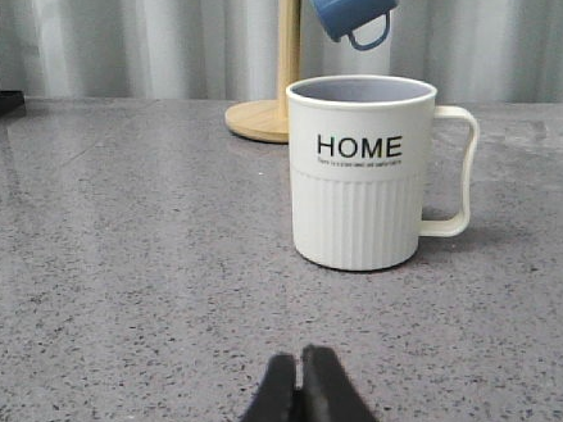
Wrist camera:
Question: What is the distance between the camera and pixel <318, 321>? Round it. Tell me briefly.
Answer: The camera is separated from pixel <318, 321> by 30 cm.

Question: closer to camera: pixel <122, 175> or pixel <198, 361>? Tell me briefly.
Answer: Between pixel <198, 361> and pixel <122, 175>, the nearer to the camera turns out to be pixel <198, 361>.

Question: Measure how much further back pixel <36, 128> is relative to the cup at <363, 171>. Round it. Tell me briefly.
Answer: In this image, pixel <36, 128> is behind the cup at <363, 171> by roughly 33 cm.

